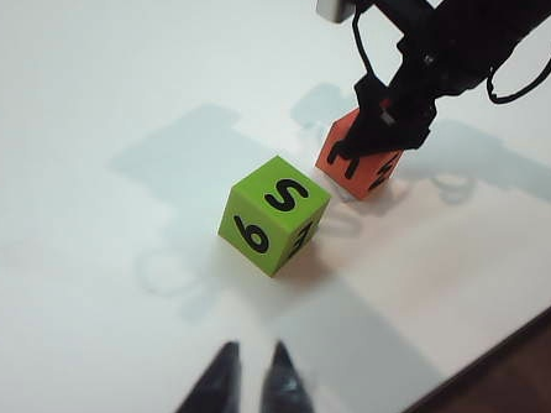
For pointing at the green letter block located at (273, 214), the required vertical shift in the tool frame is down.
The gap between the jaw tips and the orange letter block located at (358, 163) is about 35.6cm.
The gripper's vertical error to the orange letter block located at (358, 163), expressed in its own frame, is 15.4cm down.
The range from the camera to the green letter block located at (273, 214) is 35.0cm.
